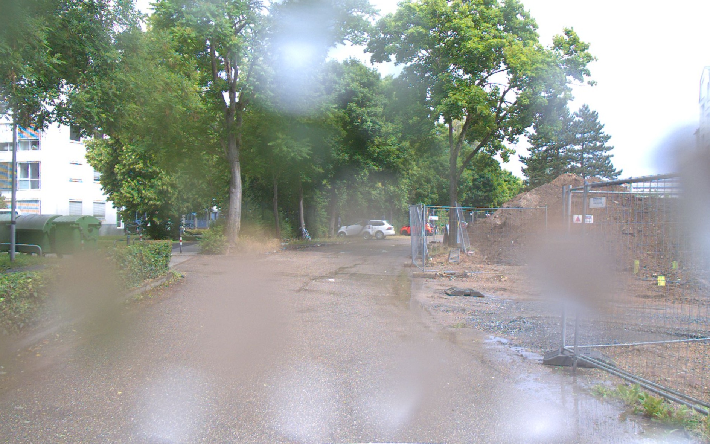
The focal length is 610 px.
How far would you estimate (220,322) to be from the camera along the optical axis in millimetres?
9589

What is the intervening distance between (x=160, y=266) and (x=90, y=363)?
7707 mm

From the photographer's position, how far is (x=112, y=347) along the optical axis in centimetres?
760

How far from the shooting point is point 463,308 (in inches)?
469

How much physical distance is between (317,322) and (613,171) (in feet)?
250

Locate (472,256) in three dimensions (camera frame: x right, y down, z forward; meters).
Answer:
(4.51, 1.25, 23.32)

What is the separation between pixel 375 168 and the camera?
37464 mm

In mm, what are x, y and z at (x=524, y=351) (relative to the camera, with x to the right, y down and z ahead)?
(2243, 1621, 8005)

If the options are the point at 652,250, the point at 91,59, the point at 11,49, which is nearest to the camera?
the point at 11,49

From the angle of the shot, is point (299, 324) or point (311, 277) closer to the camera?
point (299, 324)

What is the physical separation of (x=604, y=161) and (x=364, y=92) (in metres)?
52.8

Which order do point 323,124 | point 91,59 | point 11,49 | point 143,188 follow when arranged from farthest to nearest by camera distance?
point 143,188
point 323,124
point 91,59
point 11,49

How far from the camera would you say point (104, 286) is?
9.97m

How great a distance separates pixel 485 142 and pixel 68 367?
20.3 m

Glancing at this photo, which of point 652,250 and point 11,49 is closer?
point 11,49

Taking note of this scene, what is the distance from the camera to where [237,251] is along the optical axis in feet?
79.0

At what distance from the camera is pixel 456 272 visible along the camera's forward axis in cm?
1946

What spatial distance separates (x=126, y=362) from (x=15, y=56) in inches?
133

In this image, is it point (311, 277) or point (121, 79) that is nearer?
point (121, 79)

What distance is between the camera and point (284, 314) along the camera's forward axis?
10639 millimetres

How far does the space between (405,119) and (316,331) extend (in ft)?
69.3

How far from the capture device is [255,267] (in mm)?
20438

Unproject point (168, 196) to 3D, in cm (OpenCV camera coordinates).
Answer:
(-1148, -148, 3751)
